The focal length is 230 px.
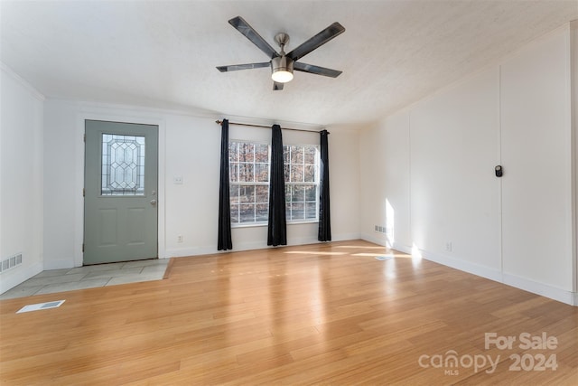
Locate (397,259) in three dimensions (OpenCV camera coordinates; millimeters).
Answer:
(1762, 1082, 3650)

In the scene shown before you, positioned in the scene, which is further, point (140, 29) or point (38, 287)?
point (38, 287)

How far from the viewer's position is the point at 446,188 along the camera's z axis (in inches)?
131

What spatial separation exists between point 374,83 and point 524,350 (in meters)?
3.03

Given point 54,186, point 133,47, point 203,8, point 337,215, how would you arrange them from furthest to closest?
point 337,215, point 54,186, point 133,47, point 203,8

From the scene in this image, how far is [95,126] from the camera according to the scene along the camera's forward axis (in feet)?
11.5

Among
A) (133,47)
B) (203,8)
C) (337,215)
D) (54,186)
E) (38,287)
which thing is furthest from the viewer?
(337,215)

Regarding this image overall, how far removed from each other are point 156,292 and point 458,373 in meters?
2.77

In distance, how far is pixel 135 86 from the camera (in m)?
3.00

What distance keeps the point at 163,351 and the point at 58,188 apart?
3.32m

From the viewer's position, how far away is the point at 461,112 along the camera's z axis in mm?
3111

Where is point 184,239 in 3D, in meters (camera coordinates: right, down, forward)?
(-1.84, 0.81, 3.98)

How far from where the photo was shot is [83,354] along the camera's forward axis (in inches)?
61.1

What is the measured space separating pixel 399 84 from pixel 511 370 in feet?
10.2

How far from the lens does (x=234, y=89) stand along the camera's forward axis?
3133 mm

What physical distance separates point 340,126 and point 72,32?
167 inches

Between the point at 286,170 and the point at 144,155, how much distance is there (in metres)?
2.56

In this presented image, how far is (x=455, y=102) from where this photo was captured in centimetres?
318

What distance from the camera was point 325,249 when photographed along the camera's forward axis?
430 cm

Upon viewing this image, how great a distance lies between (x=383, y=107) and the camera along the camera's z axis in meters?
3.91

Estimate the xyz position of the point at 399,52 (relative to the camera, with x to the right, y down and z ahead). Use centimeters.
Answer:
(118, -149, 240)
